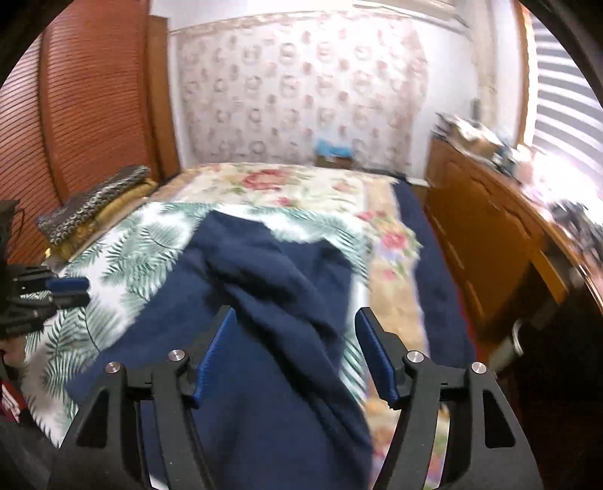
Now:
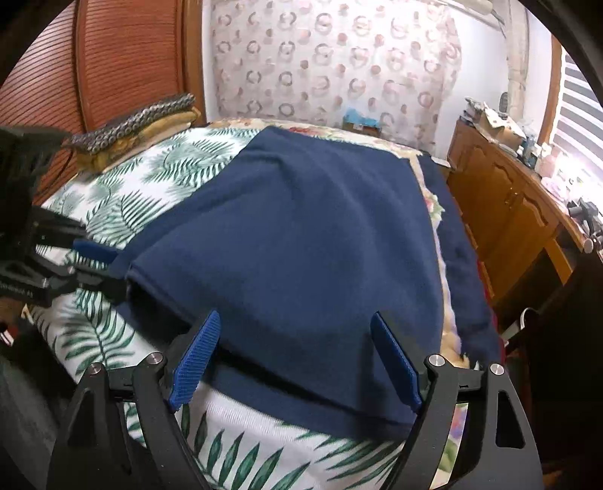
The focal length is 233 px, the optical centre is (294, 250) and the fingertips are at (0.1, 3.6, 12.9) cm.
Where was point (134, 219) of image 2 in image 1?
[96, 334]
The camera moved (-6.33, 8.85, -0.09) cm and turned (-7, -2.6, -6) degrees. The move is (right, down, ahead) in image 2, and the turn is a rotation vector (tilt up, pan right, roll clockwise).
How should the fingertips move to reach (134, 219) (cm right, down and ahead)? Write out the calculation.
In image 1: (96, 334)
Lens distortion: too large to triangulate
Depth by eye ≈ 21.8 cm
Right of the camera ≈ -18.2 cm
Down from the camera ≈ -3.4 cm
Offset = (right, down, depth) - fingertips = (-18.2, -3.4, 21.8) - (0.1, 3.6, 12.9) = (-18.3, -7.0, 8.9) cm
If I closed now, would that point be between the fingertips? no
